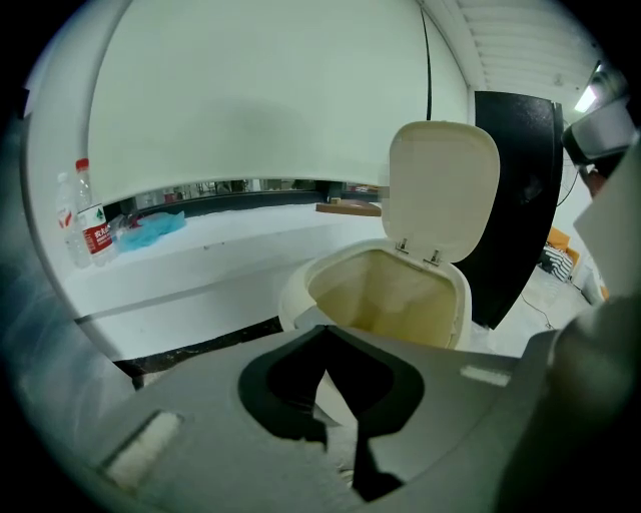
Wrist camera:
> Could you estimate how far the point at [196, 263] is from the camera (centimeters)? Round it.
26 cm
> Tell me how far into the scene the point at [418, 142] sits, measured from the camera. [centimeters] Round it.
19 cm
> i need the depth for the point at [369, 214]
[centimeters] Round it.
55 cm
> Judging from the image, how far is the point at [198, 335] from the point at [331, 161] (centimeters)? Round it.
75 cm
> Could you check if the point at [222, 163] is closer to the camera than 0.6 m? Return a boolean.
true
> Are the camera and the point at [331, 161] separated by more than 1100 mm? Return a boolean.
false
